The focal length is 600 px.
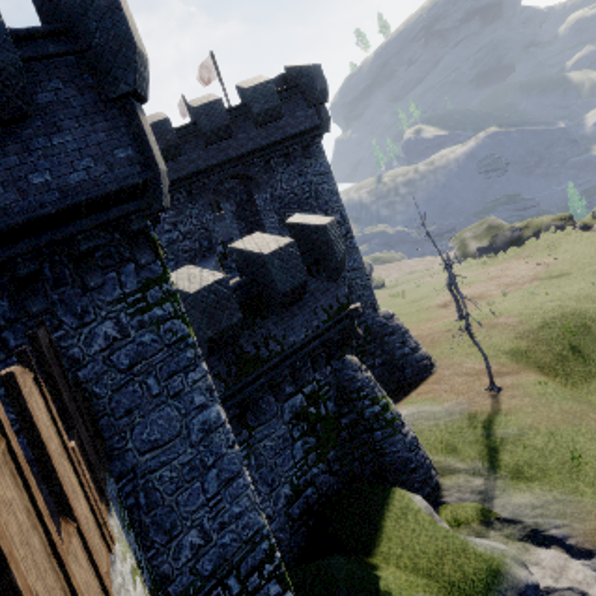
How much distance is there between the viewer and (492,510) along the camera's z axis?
789 inches

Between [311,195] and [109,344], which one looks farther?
[311,195]

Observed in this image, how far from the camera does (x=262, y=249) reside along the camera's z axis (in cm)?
1749

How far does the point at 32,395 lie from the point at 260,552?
6.91 m

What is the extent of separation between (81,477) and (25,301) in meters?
3.26

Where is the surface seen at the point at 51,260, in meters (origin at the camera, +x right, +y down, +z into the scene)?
(-3.61, -0.55, 8.23)

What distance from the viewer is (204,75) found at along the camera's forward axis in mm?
37877

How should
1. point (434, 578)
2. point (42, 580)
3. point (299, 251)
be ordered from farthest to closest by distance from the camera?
point (299, 251) > point (434, 578) > point (42, 580)

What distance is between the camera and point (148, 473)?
9118 mm

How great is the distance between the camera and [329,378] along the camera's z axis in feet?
67.2

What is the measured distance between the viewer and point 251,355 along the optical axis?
1731cm

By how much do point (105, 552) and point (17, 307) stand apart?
12.6 ft

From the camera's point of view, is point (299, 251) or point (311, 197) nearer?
point (299, 251)

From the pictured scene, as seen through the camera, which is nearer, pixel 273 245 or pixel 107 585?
pixel 107 585

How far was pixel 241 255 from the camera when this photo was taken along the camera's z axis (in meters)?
17.8

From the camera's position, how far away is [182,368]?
9790 millimetres

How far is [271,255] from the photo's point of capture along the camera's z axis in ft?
56.8

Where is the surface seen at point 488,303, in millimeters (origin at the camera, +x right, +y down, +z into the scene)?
(12746, 269, 45067)

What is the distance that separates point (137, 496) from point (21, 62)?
21.2 ft

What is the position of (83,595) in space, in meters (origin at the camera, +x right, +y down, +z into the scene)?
(-1.45, 2.00, 3.88)

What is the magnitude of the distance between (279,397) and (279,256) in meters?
4.27

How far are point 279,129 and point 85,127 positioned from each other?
20.5m

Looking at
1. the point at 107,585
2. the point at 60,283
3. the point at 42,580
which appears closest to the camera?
the point at 42,580
